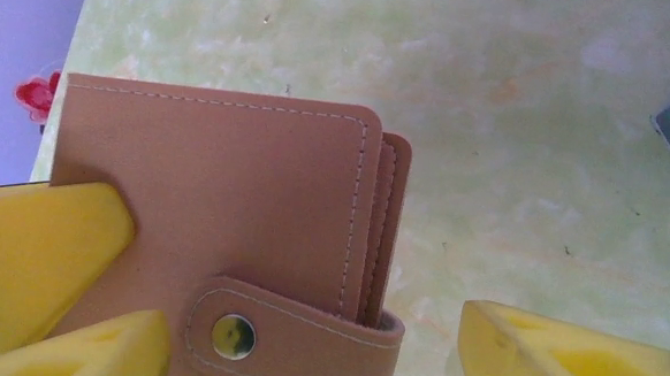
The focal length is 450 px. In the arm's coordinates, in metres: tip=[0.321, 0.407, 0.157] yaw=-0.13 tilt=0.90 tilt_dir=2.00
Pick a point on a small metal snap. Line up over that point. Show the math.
Small metal snap: at (234, 337)
Going straight down, the gripper lands at: (318, 326)
Offset right in the image ≈ -0.018 m
Offset up in the image ≈ -0.002 m
Image right, in the arm's axes = (cos(yaw), sin(yaw)) = (cos(-0.13), sin(-0.13)) = (0.992, -0.130)
Image up, in the arm's axes = (-sin(yaw), cos(yaw)) = (0.130, 0.992)
Move = offset right × image right + offset up × image up = -0.018 × (0.992, -0.130) + (-0.002) × (0.130, 0.992) = (-0.018, 0.000) m
Target = tip + move = (0.321, 0.407) + (-0.018, 0.000) = (0.303, 0.407) m
Length of the move = √((-0.018)² + 0.000²) = 0.018 m
Lined up before moving (within 0.02 m)? 0.018 < 0.02, so yes
